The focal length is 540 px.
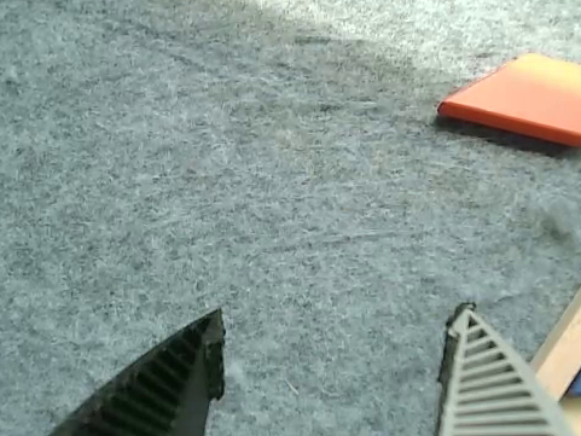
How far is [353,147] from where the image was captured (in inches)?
7.42

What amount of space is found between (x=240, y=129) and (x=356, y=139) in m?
0.040

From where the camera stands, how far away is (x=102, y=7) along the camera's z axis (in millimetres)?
199

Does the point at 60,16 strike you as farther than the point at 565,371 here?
Yes

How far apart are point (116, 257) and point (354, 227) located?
7.9 centimetres

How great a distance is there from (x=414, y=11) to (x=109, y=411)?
17.2 cm

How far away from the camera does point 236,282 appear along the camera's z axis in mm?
175

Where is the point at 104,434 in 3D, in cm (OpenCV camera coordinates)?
(-3.1, 3.5, 8.6)

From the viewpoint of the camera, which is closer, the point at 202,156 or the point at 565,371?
the point at 565,371

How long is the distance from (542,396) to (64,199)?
0.498 feet

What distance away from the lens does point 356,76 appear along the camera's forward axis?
0.641ft

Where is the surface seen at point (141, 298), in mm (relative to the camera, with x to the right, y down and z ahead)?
(-48, 26, 172)

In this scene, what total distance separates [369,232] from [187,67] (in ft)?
0.282

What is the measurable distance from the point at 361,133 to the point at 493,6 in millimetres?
68

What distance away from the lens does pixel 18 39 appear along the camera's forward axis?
0.194 m

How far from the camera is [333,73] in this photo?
0.196 m

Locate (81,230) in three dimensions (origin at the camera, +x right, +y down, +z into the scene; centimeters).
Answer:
(-6.9, 0.4, 17.8)

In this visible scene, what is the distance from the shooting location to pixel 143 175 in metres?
0.183

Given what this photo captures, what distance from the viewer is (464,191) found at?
186 millimetres

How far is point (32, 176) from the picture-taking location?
0.181 m

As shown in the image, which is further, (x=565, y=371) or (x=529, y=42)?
(x=529, y=42)
